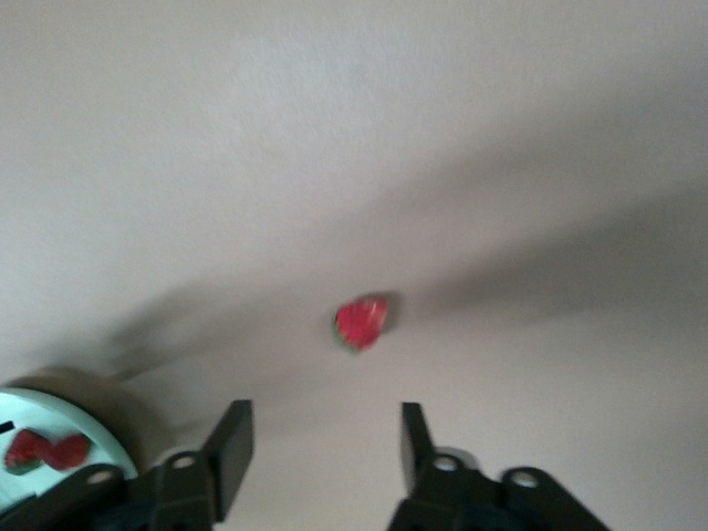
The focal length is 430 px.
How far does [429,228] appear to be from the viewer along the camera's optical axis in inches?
10.28

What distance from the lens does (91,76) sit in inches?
10.70

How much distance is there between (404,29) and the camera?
228 mm

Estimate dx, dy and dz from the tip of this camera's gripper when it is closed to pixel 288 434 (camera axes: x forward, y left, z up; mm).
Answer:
(175, 44, -73)

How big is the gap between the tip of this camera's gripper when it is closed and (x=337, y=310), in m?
0.130

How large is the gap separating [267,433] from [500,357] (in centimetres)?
19.3

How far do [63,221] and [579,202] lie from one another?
35.0 centimetres

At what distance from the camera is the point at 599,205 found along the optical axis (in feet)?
0.780

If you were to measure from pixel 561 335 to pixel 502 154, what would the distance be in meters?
0.119

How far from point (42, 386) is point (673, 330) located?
19.32 inches

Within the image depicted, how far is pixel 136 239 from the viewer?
0.307m

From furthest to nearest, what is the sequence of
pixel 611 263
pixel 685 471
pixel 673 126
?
pixel 685 471 → pixel 611 263 → pixel 673 126

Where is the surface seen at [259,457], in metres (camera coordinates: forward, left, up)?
(0.354, 0.081, -0.158)

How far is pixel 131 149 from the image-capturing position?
28.4 cm

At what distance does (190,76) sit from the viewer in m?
0.259

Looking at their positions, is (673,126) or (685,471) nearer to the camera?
(673,126)

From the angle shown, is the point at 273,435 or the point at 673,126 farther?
the point at 273,435

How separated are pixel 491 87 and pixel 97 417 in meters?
0.406

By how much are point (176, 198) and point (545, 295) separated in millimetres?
248

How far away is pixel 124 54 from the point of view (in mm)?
262

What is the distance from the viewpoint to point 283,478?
14.04 inches

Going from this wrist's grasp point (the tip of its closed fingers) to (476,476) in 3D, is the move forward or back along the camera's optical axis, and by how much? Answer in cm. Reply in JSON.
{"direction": "back", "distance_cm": 4.8}

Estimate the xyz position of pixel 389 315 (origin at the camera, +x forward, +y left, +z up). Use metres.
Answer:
(0.286, -0.022, -0.032)

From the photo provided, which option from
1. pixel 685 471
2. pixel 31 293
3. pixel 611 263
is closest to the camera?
pixel 611 263

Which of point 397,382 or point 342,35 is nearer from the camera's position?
point 342,35

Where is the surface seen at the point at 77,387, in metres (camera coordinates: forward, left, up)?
(0.370, 0.243, -0.105)

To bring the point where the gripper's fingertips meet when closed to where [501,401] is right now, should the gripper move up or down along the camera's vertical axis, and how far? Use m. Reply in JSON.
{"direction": "down", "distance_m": 0.032}
